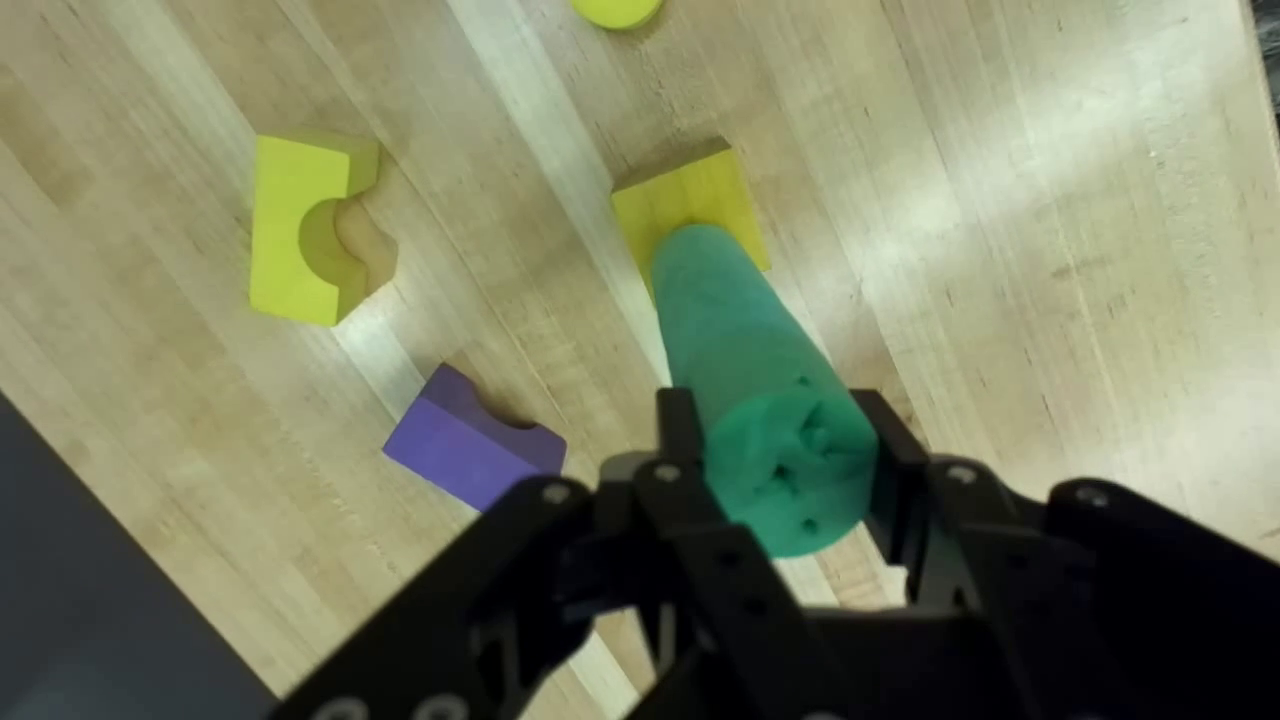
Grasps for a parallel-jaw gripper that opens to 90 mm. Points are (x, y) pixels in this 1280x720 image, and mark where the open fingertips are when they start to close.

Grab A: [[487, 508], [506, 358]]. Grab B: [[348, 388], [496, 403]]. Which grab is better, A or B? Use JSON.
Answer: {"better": "A", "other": "finger_hits_object"}

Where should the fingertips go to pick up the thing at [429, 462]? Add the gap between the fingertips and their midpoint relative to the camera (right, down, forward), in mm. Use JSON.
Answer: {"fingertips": [[395, 417], [572, 454]], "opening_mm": 90, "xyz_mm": [-78, 38, 367]}

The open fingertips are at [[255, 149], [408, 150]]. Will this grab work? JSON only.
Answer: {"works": true}

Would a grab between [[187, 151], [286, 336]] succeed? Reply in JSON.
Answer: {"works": false, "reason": "slips"}

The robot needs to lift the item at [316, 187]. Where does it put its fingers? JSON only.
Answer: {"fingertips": [[268, 124], [357, 316]]}

